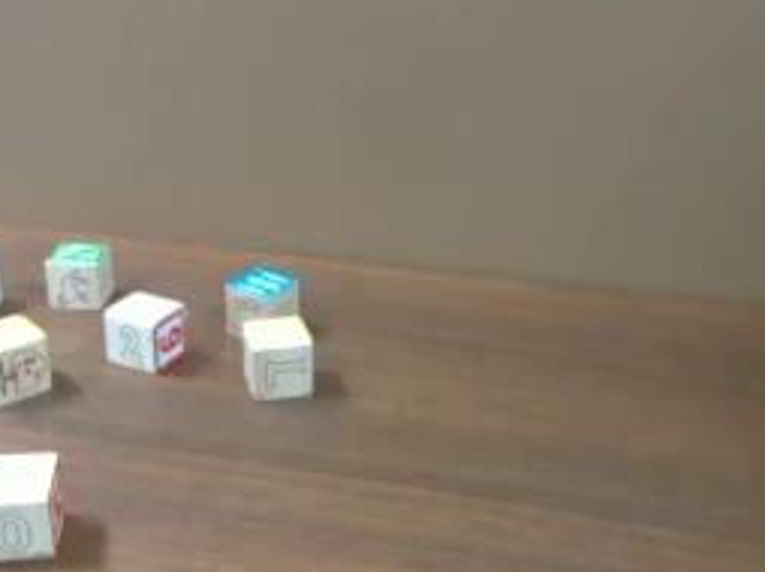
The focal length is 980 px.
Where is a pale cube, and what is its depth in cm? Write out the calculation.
Pixel: (10, 498)
Edges: (11, 457), (17, 559)
Apparent span = sqrt((17 - 11)^2 + (559 - 457)^2) = 102 px
Real span ≈ 3.8 cm
Depth = focal length * real span / apparent span = 980 * 3.8 / 102 = 36.5 cm
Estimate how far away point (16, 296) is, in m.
0.574
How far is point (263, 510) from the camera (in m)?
0.407
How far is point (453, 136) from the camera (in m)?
0.609
